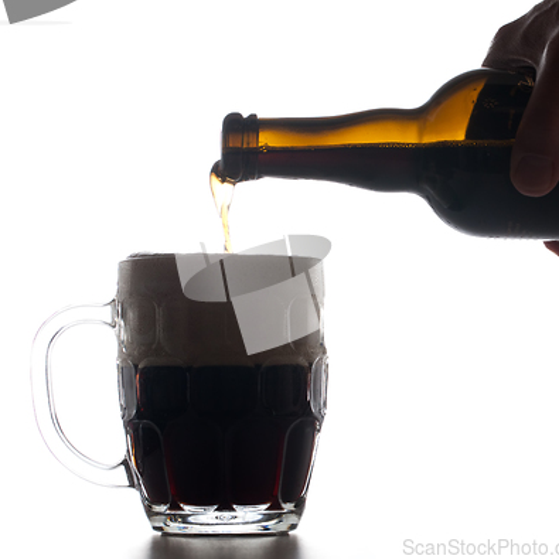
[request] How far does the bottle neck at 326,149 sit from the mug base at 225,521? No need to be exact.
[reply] Close to 0.19m.
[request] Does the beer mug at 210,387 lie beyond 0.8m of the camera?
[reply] No.
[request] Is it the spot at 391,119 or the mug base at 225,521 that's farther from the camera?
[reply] It would be the spot at 391,119.
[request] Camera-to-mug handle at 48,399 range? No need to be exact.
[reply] It's roughly 0.54m from the lens.
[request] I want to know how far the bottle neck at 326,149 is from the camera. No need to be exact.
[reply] I'd estimate 0.58m.
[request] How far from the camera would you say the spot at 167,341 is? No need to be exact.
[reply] Roughly 0.52m.
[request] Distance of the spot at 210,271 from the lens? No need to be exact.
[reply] 0.51m.
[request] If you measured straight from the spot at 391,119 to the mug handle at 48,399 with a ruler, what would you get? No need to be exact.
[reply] It comes to 0.21m.
